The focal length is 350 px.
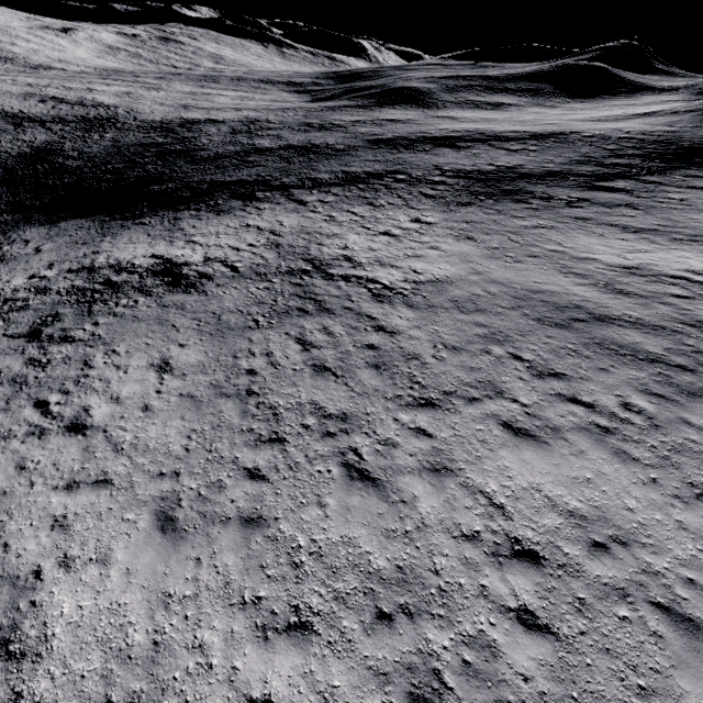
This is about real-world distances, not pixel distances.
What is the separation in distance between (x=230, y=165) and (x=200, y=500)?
44.3 metres

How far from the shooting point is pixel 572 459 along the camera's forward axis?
26.2 feet

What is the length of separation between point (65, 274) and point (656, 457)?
30.3m

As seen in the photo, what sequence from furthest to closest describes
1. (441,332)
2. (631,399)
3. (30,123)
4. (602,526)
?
(30,123) > (441,332) > (631,399) > (602,526)

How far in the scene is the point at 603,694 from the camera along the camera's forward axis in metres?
4.84

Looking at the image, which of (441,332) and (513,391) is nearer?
(513,391)

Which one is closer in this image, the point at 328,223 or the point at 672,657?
the point at 672,657

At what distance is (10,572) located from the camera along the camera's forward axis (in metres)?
6.73

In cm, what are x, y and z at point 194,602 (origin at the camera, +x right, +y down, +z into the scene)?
(-271, 435, 609)

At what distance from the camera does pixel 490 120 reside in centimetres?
5338

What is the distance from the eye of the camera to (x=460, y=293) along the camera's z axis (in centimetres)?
1495

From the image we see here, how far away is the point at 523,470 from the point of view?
7.82 metres

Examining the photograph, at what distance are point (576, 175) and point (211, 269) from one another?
95.2ft

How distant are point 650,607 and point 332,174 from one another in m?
38.0

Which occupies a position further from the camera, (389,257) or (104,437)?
(389,257)

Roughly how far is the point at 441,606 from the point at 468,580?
2.20ft

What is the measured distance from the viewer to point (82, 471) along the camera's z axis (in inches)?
342

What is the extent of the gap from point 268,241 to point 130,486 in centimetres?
1773

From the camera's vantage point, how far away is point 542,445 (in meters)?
8.35

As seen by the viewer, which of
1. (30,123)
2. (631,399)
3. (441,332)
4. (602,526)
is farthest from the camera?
(30,123)

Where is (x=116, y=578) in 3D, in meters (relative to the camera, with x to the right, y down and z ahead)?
(-4.34, 4.20, 6.51)

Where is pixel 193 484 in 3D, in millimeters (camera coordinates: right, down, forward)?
(-3633, 3076, 8102)

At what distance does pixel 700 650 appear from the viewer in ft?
17.0
